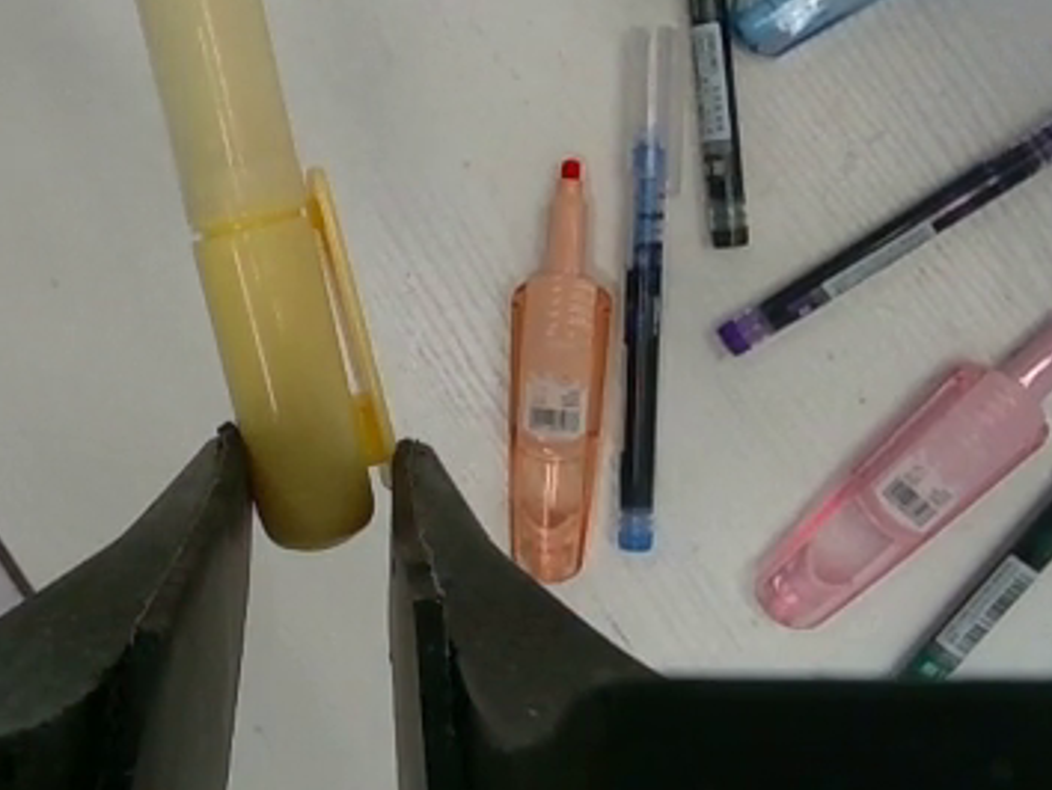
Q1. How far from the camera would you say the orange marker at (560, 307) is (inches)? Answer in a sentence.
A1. The estimated depth of the orange marker at (560, 307) from the camera is 12 inches.

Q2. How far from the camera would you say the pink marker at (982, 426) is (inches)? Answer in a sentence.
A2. The estimated depth of the pink marker at (982, 426) from the camera is 11 inches.

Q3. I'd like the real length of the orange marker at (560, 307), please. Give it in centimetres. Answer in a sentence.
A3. The estimate for the length of the orange marker at (560, 307) is 12 centimetres.

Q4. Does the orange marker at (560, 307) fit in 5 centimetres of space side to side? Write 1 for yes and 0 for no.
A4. 1

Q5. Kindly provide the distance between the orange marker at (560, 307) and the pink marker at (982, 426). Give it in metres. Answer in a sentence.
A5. The orange marker at (560, 307) and the pink marker at (982, 426) are 0.11 metres apart.

